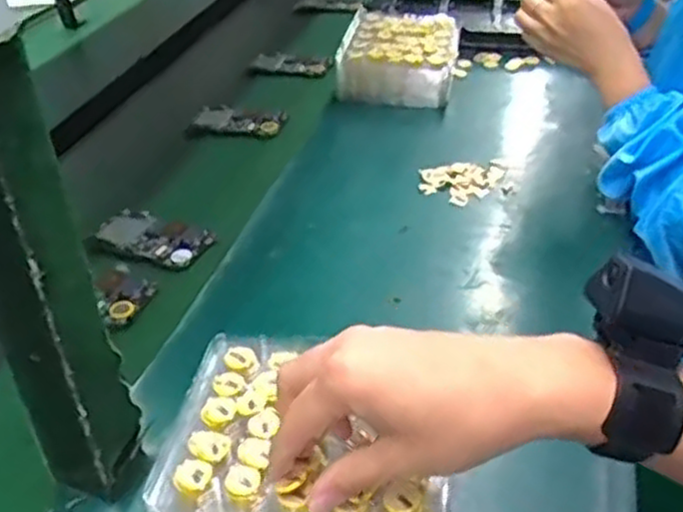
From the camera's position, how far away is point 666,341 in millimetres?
379

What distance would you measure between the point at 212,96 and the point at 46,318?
1549 mm

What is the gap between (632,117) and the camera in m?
0.722

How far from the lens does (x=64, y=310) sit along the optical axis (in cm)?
40.7

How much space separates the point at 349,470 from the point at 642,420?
0.481 feet

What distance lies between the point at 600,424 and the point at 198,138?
73.4cm

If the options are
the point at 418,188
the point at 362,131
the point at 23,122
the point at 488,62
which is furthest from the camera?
the point at 488,62

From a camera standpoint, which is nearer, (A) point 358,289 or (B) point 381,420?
(B) point 381,420

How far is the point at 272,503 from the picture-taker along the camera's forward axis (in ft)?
1.428

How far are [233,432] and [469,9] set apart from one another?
962 millimetres

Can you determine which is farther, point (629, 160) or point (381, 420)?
point (629, 160)

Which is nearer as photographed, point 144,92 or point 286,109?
point 286,109

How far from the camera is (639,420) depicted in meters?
0.363

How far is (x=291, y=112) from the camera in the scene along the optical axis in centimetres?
100.3

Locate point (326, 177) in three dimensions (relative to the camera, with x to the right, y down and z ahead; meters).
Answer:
(-0.017, -0.086, 0.837)

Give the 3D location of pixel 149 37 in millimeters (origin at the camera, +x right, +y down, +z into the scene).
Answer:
(-420, -478, 1658)

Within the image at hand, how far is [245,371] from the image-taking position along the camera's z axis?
20.44 inches

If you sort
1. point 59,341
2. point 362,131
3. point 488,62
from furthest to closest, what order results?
point 488,62
point 362,131
point 59,341

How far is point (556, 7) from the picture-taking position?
0.741 m

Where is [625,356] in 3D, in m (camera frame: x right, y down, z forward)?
(0.139, 0.049, 0.379)

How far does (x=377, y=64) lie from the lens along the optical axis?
965mm

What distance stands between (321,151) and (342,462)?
0.544 meters

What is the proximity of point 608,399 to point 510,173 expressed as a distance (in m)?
0.504
